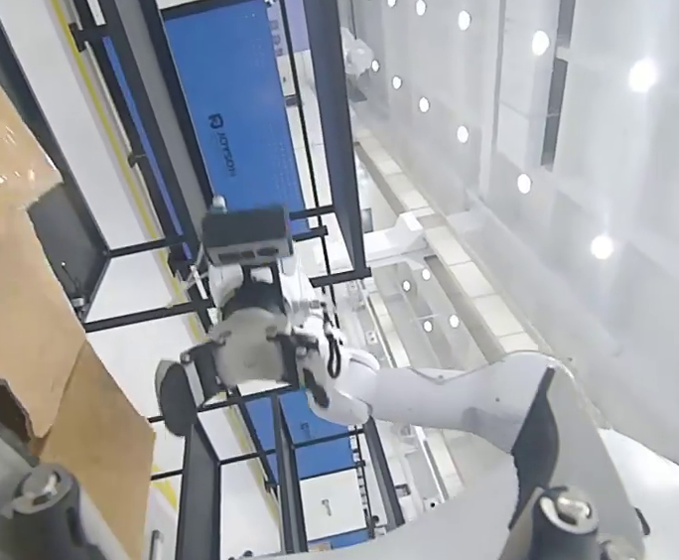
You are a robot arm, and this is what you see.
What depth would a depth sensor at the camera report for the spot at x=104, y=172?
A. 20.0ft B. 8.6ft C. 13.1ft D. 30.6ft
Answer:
B. 8.6ft
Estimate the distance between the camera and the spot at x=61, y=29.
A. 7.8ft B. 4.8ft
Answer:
A. 7.8ft
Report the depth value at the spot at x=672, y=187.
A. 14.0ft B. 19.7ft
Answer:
A. 14.0ft
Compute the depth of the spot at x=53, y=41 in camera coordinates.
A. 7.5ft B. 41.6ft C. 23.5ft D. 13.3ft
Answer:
A. 7.5ft
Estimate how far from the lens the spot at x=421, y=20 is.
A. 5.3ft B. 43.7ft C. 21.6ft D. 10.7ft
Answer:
C. 21.6ft
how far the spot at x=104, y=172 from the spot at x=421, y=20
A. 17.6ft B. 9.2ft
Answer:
A. 17.6ft
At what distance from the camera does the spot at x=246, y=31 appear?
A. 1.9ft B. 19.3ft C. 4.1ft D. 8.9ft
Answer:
D. 8.9ft
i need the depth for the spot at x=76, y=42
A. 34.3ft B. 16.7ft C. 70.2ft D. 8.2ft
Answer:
D. 8.2ft
